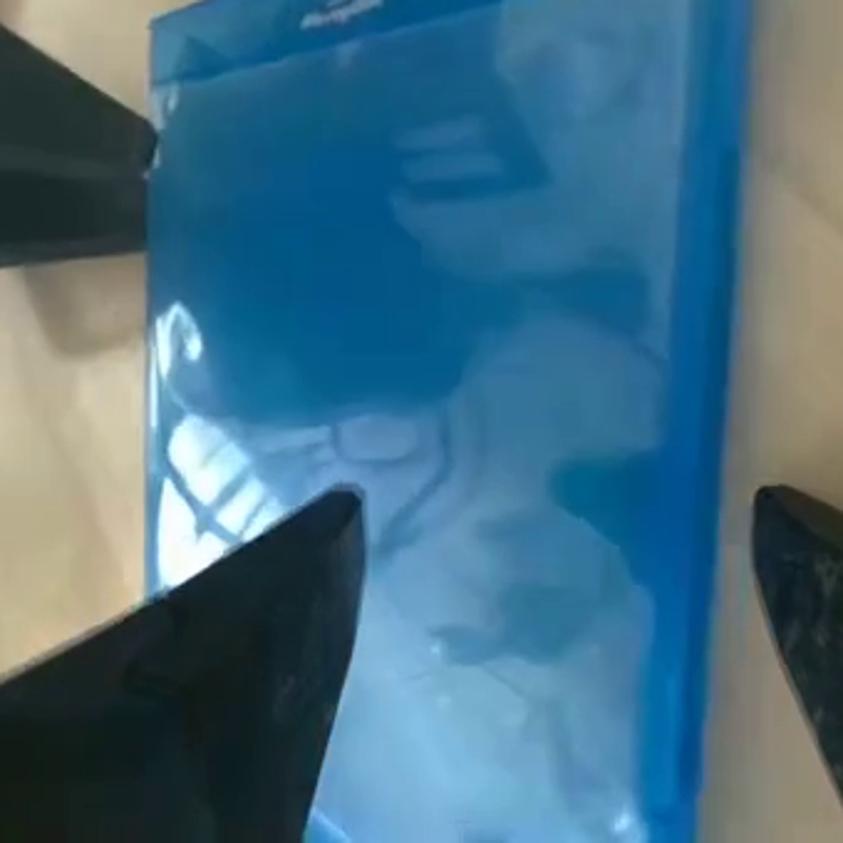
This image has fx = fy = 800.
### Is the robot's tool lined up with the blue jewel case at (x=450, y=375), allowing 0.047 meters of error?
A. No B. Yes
B.

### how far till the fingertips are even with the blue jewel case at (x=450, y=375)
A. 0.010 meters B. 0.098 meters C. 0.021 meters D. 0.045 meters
C.

